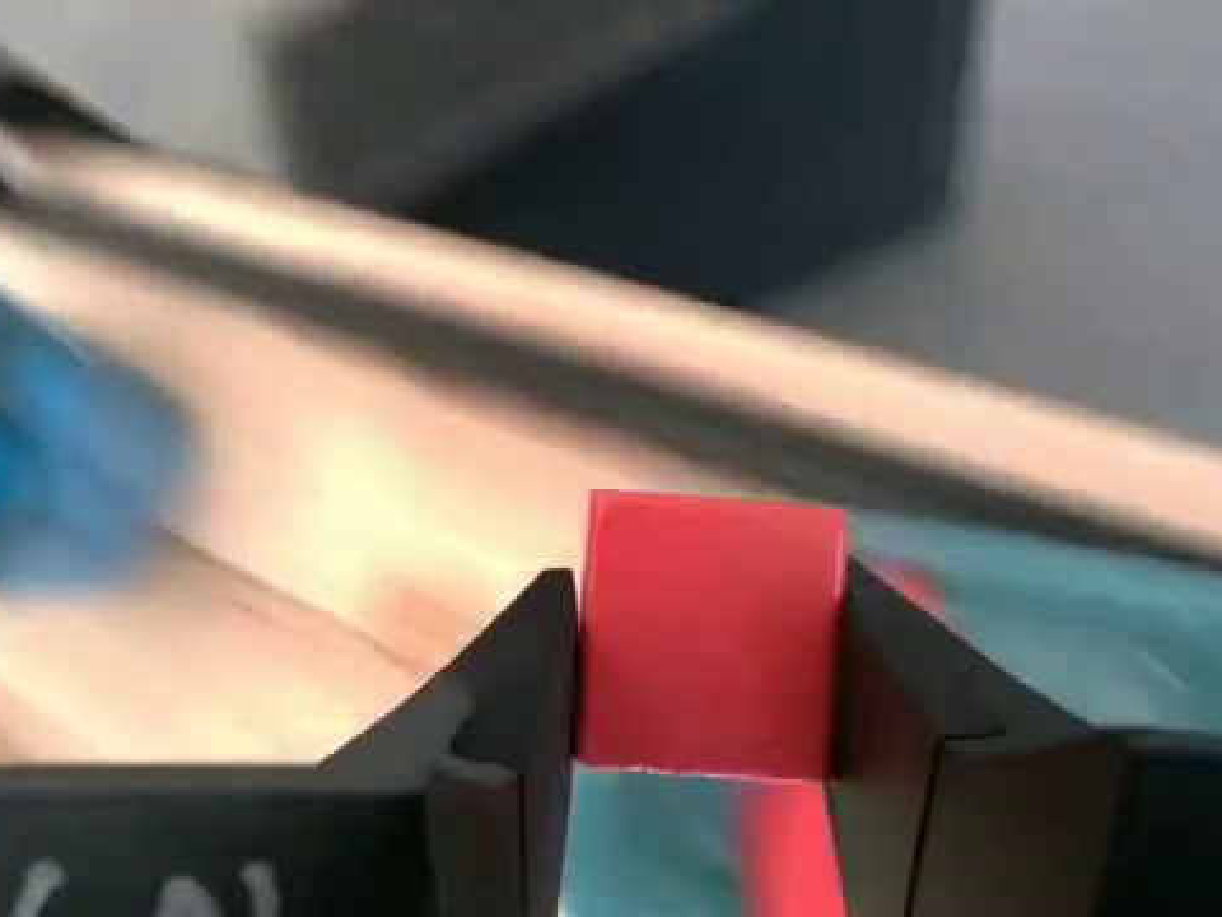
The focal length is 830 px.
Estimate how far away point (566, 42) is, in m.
0.65
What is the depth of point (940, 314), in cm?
106.2
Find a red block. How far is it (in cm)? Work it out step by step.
Location: (714, 632)
Edge pixels: (697, 772), (721, 498)
Size in the image = sqrt((721 - 697)**2 + (772 - 498)**2) = 275 px
Physical size ~ 3.1 cm
Depth = focal length * physical size / size in the image = 830 * 3.1 / 275 = 9.4 cm
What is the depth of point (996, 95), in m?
1.10
